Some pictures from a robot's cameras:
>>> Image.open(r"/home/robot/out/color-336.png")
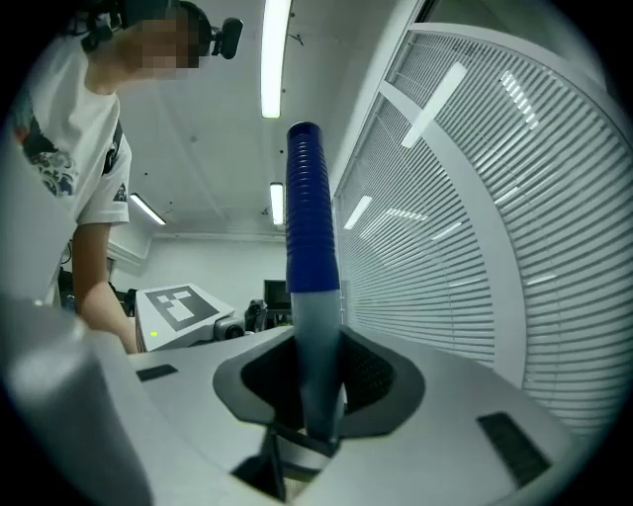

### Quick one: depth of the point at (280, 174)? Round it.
Roughly 9 feet

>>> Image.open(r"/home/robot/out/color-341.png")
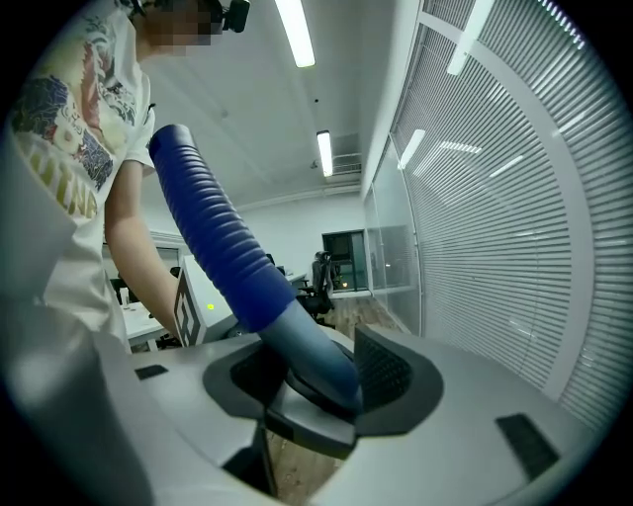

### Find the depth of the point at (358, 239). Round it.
Roughly 13 feet

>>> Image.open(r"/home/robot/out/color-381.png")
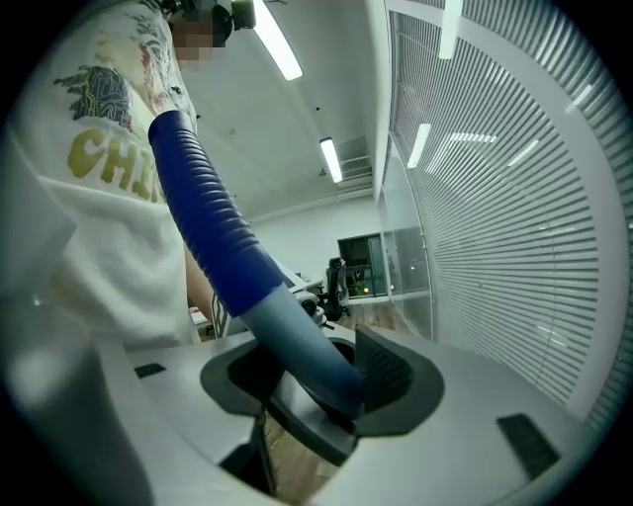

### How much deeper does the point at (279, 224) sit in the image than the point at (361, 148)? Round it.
Roughly 5 feet

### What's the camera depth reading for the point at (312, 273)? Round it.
Roughly 13 feet

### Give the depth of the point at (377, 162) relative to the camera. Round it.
Roughly 7 feet

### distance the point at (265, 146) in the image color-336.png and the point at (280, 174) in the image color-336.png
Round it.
Roughly 2 feet

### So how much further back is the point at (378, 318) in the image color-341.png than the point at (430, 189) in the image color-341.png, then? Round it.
Roughly 4 feet

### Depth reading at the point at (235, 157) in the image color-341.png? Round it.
Roughly 9 feet

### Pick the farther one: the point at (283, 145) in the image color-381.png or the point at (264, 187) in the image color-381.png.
The point at (264, 187) in the image color-381.png

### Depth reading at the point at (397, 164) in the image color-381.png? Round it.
Roughly 5 feet

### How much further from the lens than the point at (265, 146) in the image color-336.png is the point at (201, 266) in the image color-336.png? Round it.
Roughly 4 feet

